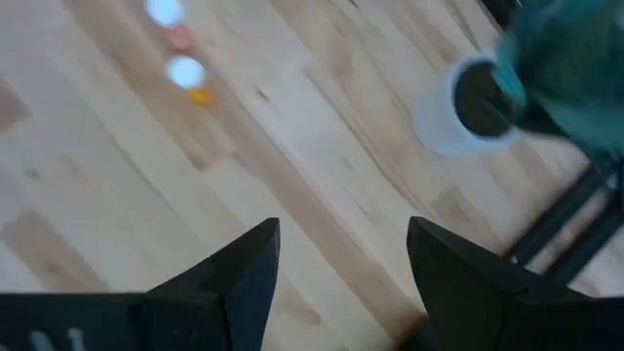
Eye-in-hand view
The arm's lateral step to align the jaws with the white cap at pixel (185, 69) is 5.0 inches to the left.
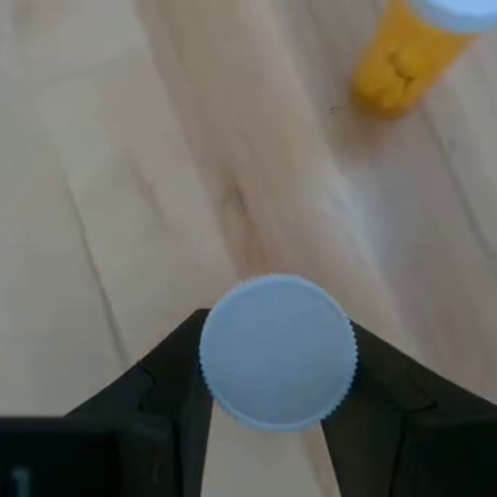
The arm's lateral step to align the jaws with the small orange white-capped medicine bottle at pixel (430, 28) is 1.4 inches to the right.
